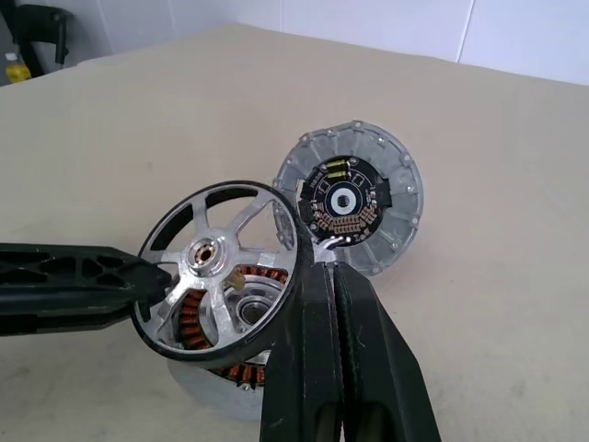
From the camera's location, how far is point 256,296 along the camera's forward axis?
0.139 m

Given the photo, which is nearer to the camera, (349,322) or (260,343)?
(349,322)

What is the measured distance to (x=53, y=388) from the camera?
0.190m

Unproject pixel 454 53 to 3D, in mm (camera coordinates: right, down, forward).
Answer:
(253, -254, 550)

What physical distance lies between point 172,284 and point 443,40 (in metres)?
0.570

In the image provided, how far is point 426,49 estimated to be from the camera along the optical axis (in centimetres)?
56.6

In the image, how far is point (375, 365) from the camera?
0.206 ft

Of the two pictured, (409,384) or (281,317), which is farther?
(281,317)

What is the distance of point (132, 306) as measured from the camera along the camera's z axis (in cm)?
14.5

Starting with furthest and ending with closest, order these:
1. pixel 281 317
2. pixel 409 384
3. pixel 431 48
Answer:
1. pixel 431 48
2. pixel 281 317
3. pixel 409 384

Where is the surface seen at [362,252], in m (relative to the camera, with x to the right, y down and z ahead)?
(0.036, 0.016, 0.181)

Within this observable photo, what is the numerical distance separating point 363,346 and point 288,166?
0.435ft

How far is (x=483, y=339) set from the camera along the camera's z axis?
7.74 inches

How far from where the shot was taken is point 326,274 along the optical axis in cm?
8.6

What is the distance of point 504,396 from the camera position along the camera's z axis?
0.572 feet

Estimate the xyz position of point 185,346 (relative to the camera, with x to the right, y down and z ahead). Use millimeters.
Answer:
(-41, 50, 143)

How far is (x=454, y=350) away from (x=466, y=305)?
0.031 metres

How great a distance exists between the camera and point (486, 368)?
0.606 ft

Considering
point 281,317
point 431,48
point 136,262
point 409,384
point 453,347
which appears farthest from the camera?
point 431,48

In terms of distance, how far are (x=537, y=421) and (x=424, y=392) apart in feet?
0.504

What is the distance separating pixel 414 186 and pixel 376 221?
0.97 inches

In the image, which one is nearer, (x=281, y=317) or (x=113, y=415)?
(x=281, y=317)

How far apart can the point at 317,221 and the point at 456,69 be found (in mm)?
502
